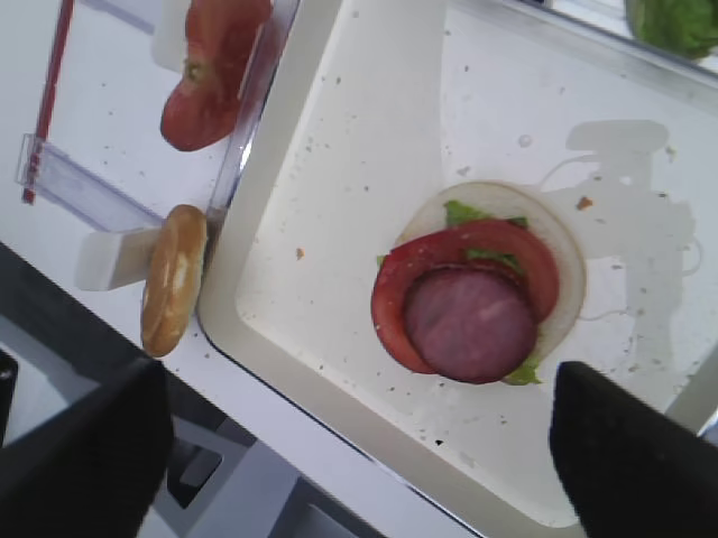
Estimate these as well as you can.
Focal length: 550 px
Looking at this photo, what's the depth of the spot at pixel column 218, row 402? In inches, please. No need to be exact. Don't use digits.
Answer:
fifteen inches
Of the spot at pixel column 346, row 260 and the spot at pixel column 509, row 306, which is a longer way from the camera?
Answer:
the spot at pixel column 346, row 260
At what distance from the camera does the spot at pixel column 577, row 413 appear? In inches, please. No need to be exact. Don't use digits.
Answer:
four inches
